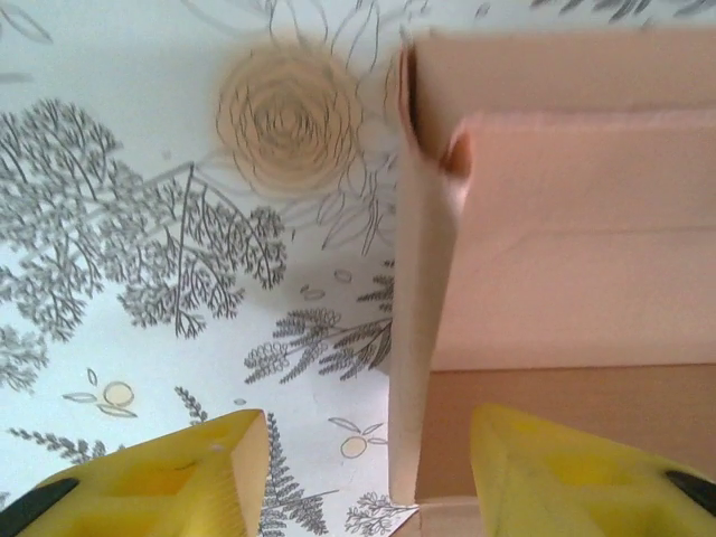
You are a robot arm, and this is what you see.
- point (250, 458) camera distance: 81 millimeters
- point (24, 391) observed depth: 116 millimeters
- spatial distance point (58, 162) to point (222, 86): 45 millimeters
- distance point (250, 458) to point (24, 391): 79 millimeters
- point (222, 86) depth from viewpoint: 115 millimeters
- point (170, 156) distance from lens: 115 millimeters
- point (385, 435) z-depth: 146 millimeters
